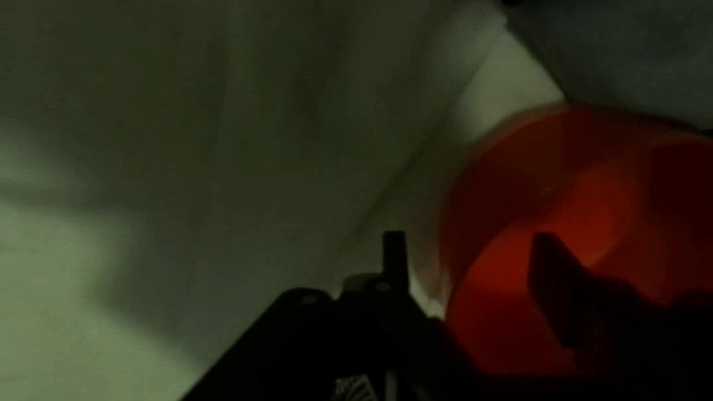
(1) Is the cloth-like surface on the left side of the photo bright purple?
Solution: No, it is a pale, greenish-white colour.
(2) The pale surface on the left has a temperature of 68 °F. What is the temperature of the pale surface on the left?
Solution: 68 °F
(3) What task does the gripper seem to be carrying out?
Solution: Possibly reaching toward a round container
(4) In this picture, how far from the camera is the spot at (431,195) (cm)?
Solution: 18.7 cm
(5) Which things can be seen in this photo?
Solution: A red-orange rounded container, a pale cloth-like surface, a dark grey item in the upper right corner and the dark gripper.
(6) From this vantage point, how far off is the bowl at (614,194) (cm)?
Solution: 19.9 cm
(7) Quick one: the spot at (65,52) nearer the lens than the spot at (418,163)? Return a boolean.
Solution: true
